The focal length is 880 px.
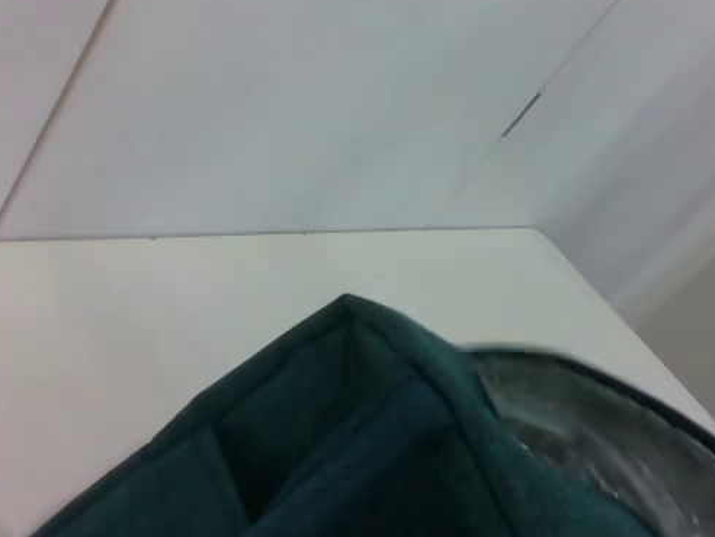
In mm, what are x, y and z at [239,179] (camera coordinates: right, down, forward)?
(-68, -51, 508)

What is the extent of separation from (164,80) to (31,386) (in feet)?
0.48

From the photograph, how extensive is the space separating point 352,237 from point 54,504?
33.8cm

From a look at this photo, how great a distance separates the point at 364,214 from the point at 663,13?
10.76 inches

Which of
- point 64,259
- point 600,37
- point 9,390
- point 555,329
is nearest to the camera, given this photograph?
point 9,390

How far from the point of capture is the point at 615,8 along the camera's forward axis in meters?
0.62

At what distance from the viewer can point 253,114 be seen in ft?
1.53

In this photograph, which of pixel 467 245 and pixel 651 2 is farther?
pixel 467 245

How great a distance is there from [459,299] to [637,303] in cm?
94.4

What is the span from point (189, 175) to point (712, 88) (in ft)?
1.98

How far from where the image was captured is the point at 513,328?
2.328 feet

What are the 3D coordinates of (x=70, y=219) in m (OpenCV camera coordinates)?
(-0.143, -0.025, 0.447)

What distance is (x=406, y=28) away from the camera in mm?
487

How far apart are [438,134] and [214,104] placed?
20.8 centimetres

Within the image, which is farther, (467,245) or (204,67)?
(467,245)

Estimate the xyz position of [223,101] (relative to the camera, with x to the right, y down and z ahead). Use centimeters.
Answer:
(-6.7, -8.3, 44.4)

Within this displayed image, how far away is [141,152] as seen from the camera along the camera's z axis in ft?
1.44

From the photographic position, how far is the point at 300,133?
0.51 meters

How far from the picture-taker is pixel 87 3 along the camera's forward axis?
0.35m

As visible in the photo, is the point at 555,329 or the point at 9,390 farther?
the point at 555,329

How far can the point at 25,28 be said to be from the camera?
342mm

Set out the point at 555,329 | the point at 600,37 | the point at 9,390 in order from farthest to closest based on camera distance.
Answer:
the point at 555,329 > the point at 600,37 > the point at 9,390

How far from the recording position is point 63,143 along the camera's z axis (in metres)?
0.40
